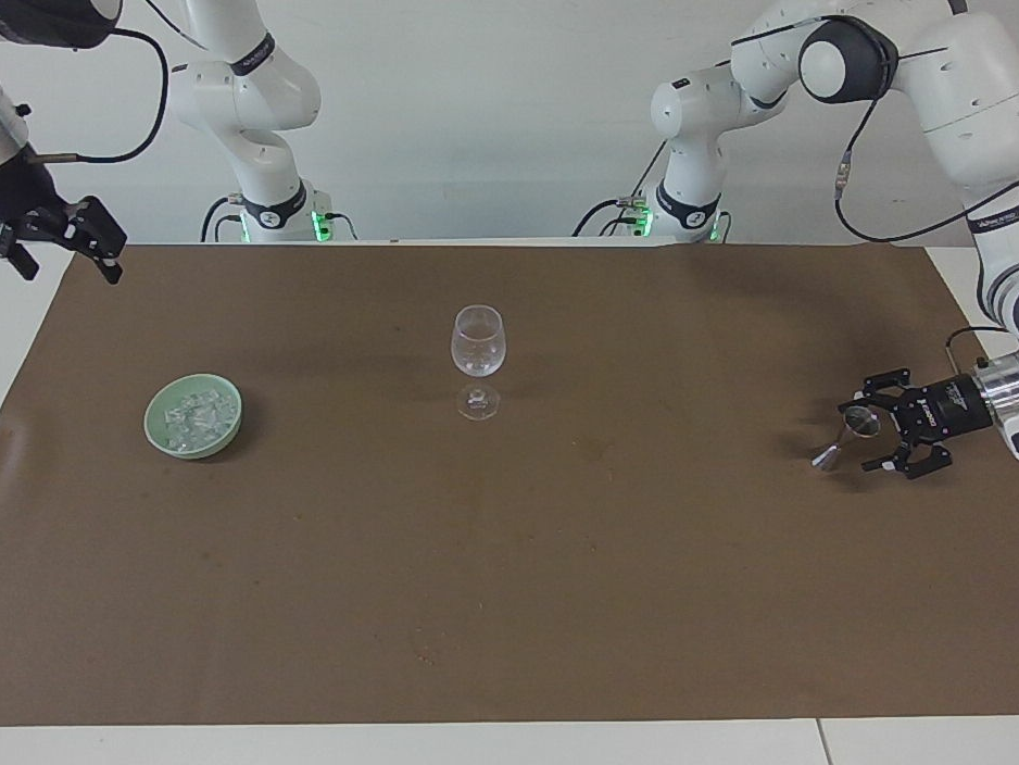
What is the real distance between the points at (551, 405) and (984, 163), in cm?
62.2
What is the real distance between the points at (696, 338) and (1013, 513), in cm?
50.6
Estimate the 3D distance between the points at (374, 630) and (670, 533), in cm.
41.9
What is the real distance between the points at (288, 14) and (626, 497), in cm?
129.2
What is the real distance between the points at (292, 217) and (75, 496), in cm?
63.1
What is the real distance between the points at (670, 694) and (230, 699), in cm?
52.6
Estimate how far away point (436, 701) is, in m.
0.795
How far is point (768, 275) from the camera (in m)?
1.211
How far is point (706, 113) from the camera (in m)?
1.108
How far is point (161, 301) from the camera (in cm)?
115.1
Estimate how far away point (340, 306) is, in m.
1.154
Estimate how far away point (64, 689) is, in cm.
79.4
